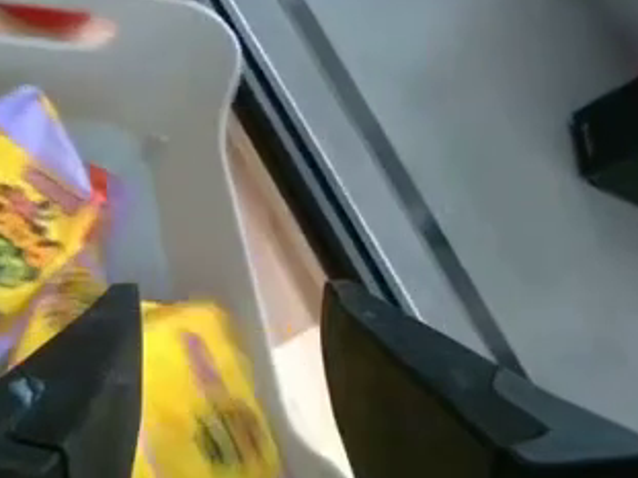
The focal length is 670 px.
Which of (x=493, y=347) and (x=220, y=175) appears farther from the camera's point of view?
(x=493, y=347)

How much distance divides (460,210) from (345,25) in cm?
60.1

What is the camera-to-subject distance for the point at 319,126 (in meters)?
1.699

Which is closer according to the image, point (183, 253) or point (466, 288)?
point (183, 253)

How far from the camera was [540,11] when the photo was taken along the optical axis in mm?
2568

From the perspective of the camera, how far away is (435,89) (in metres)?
2.028

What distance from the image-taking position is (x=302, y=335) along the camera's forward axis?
31.4cm

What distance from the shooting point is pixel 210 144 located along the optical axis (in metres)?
0.257

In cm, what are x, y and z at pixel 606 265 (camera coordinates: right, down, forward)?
(82.1, 7.4, 216.1)

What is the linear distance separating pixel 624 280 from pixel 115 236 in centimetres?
214.4

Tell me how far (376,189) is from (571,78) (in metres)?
1.137

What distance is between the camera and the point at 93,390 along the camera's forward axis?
67mm

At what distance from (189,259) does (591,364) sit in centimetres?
185.7

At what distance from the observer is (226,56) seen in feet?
0.805

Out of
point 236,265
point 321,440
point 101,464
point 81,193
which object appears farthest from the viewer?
point 321,440

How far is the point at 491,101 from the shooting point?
7.104 ft

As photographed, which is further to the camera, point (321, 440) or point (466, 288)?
point (466, 288)

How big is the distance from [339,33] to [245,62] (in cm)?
162.0

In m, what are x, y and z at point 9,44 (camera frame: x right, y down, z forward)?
(-0.111, -0.071, 0.223)

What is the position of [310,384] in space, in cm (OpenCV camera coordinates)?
(-0.5, 6.5, 30.6)

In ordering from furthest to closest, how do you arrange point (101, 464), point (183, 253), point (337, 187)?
point (337, 187) > point (183, 253) > point (101, 464)

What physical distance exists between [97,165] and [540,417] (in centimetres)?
24.0

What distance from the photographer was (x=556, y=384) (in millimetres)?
1819
